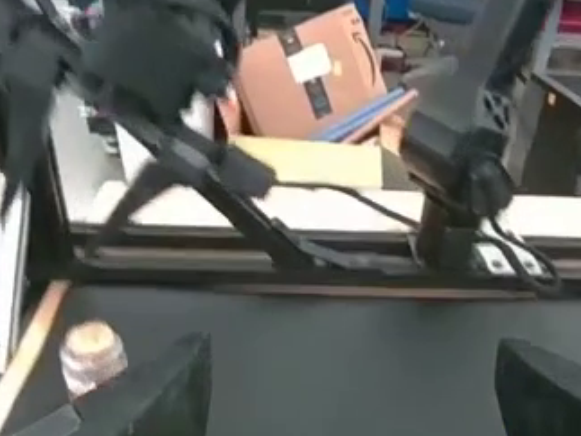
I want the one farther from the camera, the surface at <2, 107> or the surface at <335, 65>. the surface at <335, 65>
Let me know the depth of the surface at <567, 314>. around 1.6 feet
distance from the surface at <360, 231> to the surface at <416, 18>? around 10.5 feet
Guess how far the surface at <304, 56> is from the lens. around 7.3 feet
